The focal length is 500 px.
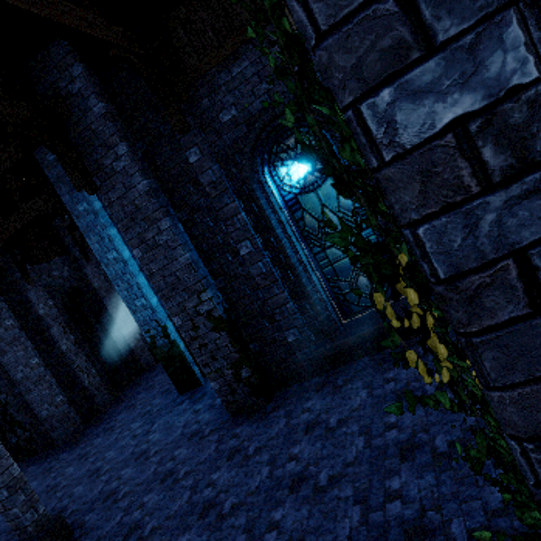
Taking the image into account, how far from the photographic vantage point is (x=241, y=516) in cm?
626

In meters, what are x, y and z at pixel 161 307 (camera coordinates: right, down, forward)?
(-3.09, 1.07, 13.65)

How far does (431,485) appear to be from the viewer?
5.24m

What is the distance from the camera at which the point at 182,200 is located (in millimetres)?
9734

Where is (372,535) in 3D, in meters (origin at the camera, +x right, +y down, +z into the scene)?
(1.02, 2.69, 4.88)

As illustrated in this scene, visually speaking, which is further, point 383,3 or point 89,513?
point 89,513

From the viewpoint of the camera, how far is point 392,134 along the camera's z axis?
155 cm

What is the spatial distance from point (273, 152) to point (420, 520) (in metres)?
6.80

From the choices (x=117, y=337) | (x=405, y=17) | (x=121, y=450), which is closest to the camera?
(x=405, y=17)

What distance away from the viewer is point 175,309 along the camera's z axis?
31.9 feet

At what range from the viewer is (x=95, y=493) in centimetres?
959

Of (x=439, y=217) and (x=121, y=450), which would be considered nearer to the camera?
(x=439, y=217)

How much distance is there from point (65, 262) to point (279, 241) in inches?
526

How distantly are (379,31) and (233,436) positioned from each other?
8.51m

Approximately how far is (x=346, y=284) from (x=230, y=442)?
3.75 metres

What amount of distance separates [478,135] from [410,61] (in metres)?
0.27

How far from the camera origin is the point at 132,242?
9581mm

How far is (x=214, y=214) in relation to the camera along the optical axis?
9.68 meters

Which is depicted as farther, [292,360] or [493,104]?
[292,360]

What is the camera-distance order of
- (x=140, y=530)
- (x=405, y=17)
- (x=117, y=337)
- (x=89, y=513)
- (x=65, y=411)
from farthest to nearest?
(x=117, y=337) > (x=65, y=411) > (x=89, y=513) > (x=140, y=530) > (x=405, y=17)

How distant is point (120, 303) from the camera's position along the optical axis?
21.7 m

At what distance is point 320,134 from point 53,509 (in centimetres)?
1119

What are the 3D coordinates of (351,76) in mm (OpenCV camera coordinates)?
(212, -532, 1540)
